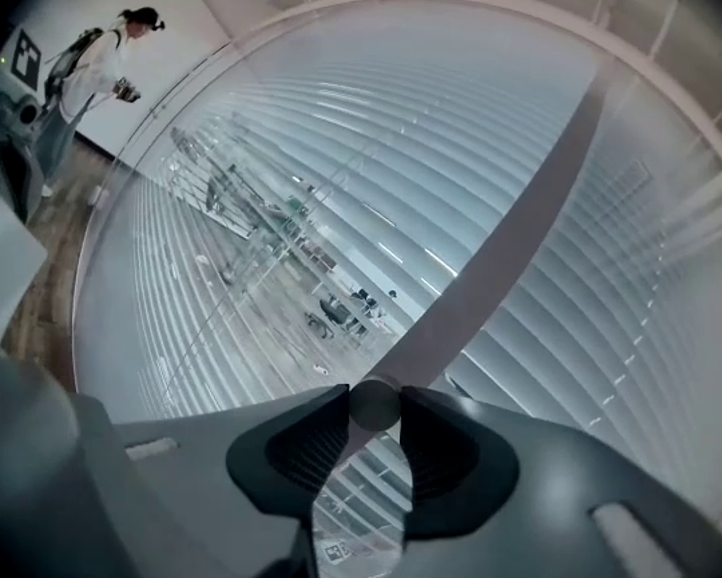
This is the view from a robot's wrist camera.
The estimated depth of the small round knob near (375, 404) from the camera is 10.5 centimeters.
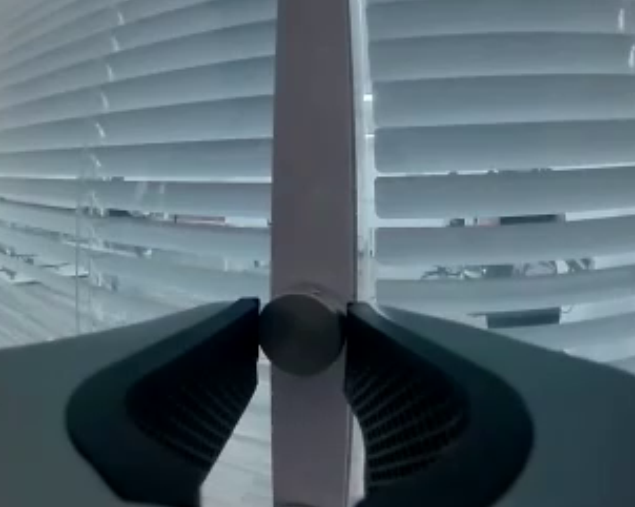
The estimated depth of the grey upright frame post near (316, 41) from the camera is 10.2 centimeters.
